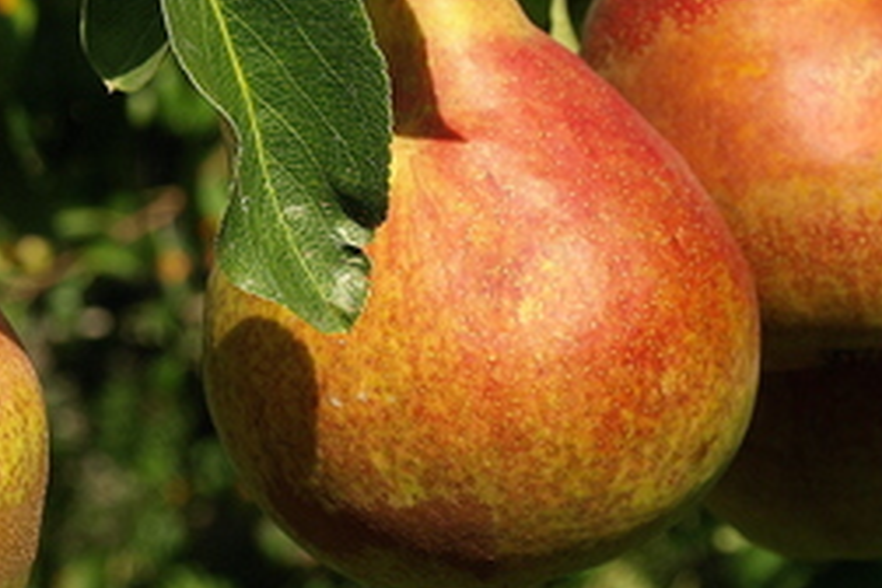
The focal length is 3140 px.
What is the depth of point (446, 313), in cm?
38.8
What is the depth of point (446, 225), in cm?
39.3
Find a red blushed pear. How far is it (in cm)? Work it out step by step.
Location: (498, 320)
Endpoints: (442, 586), (554, 40)
Size in pixels = sqrt((554 - 442)**2 + (586 - 40)**2) = 557 px
True size ~ 7.0 cm
Depth = focal length * true size / size in pixels = 3140 * 7.0 / 557 = 39.5 cm
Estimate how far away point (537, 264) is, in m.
0.390
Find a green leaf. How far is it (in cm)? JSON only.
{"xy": [278, 92], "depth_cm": 38.0}
